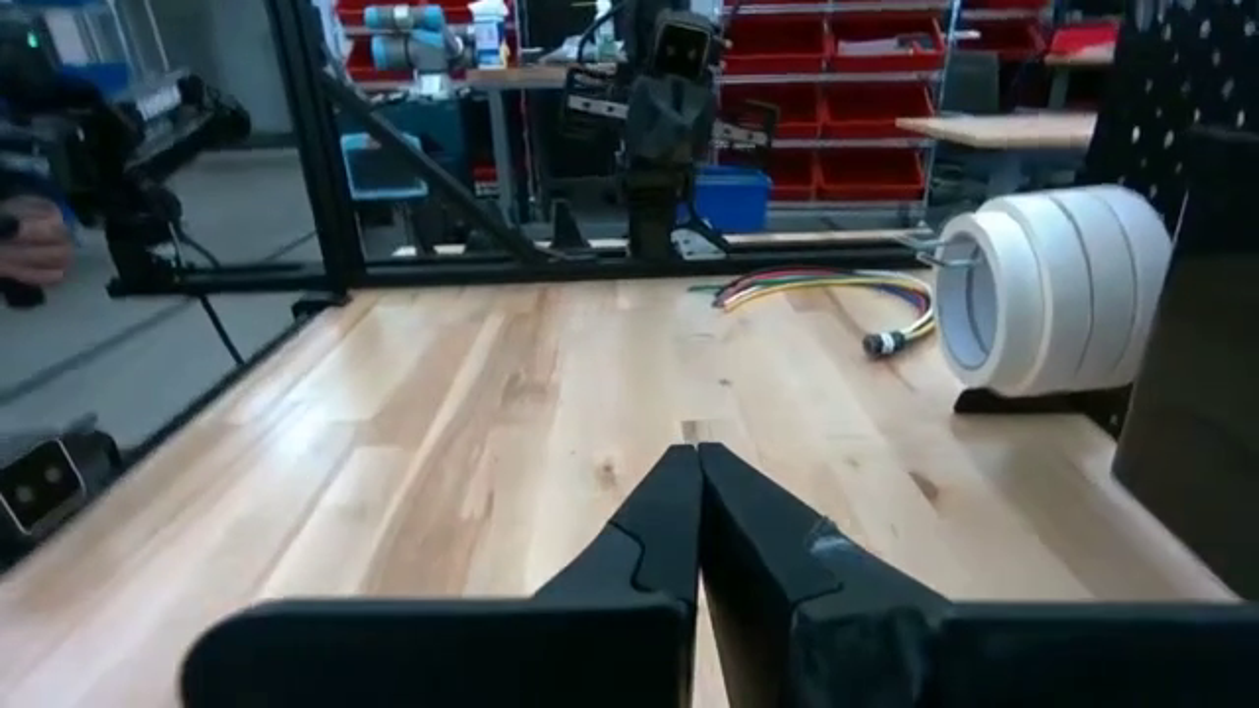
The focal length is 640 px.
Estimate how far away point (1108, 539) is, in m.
0.325
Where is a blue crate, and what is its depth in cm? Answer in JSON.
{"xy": [732, 187], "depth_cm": 260.5}
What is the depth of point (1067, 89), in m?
3.534
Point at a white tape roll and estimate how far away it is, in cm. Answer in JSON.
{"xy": [1047, 225], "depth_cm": 32.5}
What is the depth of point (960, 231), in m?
0.373
